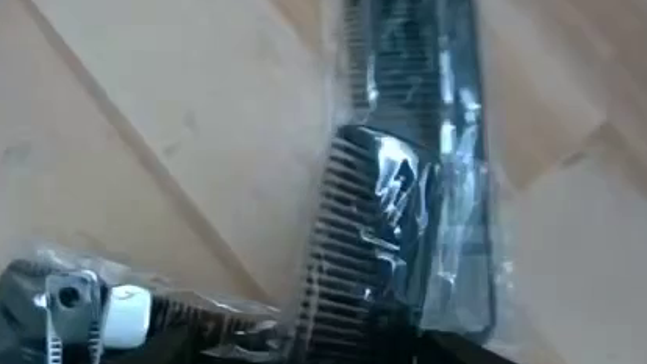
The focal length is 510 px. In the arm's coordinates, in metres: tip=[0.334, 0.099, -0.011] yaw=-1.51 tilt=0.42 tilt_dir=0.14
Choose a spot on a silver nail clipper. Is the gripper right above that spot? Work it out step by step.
Silver nail clipper: at (69, 319)
Spot straight below the gripper: (305, 345)
Offset right in the picture ~ -0.050 m
Offset up in the picture ~ 0.005 m
Picture right, in the arm's axes = (cos(yaw), sin(yaw)) = (cos(-1.51), sin(-1.51)) = (0.061, -0.998)
Picture up, in the arm's axes = (-sin(yaw), cos(yaw)) = (0.998, 0.061)
Move = offset right * picture right + offset up * picture up = -0.050 * (0.061, -0.998) + 0.005 * (0.998, 0.061) = (0.002, 0.050) m
Goal = tip + move = (0.334, 0.099) + (0.002, 0.050) = (0.336, 0.149) m
Length of the move = sqrt(0.002**2 + 0.050**2) = 0.050 m
Lined up (within 0.02 m)? 0.050 >= 0.02, so no
